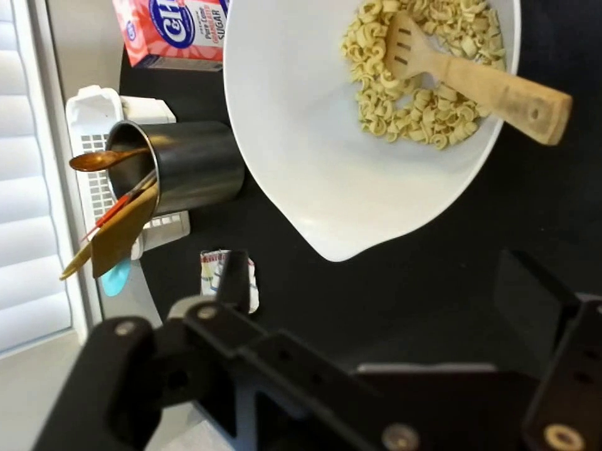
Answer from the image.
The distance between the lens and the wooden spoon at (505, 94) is 27.0 centimetres.
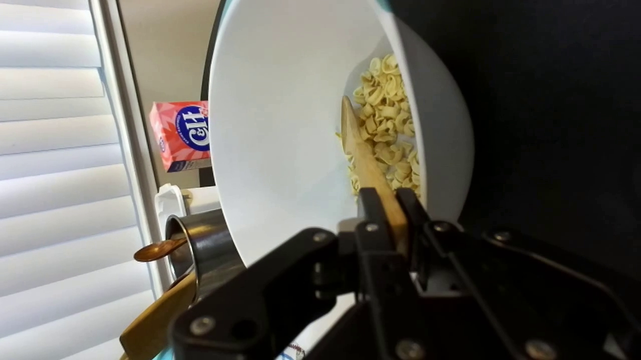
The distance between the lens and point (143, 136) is 90.9 centimetres.
